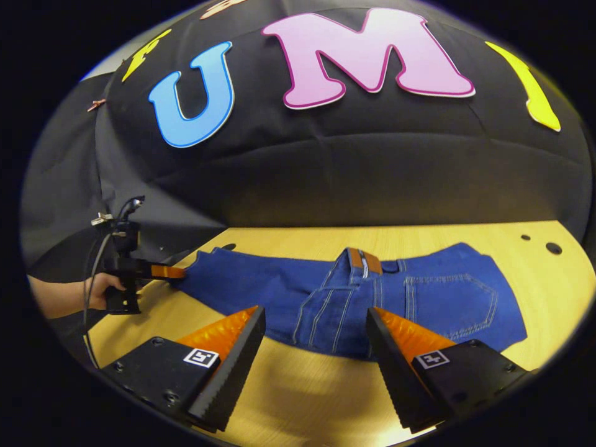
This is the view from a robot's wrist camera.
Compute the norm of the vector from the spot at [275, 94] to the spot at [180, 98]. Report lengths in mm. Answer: 263 mm
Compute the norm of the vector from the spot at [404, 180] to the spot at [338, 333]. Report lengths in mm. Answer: 307 mm
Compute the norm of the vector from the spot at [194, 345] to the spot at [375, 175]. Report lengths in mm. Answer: 371 mm
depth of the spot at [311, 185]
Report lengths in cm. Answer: 39.7 cm
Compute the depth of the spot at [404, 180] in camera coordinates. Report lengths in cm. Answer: 32.2 cm
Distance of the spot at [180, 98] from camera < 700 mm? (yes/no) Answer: yes
